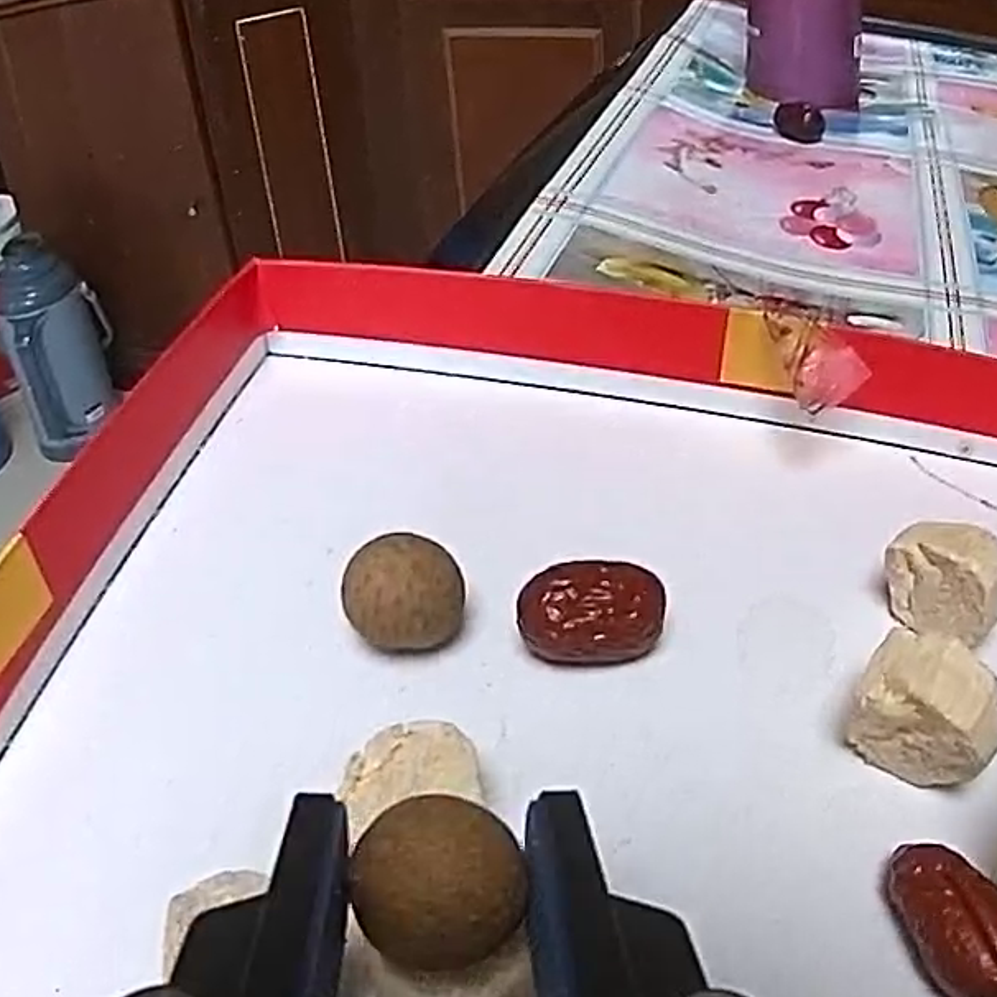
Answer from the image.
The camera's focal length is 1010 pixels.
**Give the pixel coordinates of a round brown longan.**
[440, 889]

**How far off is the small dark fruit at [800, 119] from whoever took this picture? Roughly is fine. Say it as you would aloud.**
Sixteen inches.

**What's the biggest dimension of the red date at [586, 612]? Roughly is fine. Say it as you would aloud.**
One inch.

